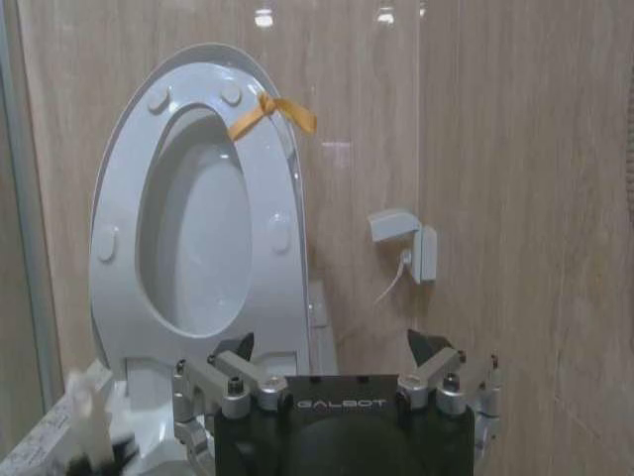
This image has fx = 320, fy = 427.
Which sits in front relative to the camera, the spot at (570, 208) or the spot at (434, 298)?

The spot at (570, 208)

Which sits further from the lens, the spot at (66, 279) or the spot at (297, 325)?

The spot at (66, 279)

The spot at (555, 275) closer than 8in to the lens? (yes/no)

No

What distance separates the spot at (555, 275) from the spot at (66, 279)?

46.9in

How far is the spot at (434, 298) located from the spot at (570, 208)?

18.7in

